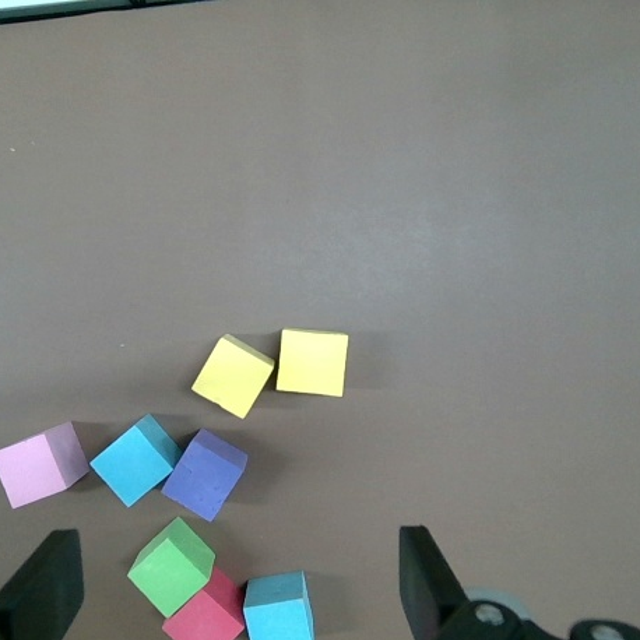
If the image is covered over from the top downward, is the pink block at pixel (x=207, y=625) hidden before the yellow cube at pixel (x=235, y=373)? No.
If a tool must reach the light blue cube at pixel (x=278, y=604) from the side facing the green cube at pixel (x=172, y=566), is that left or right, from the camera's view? Left.
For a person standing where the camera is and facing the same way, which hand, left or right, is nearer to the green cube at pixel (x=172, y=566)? Left.
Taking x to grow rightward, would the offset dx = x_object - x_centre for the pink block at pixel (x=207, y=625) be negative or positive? Negative.
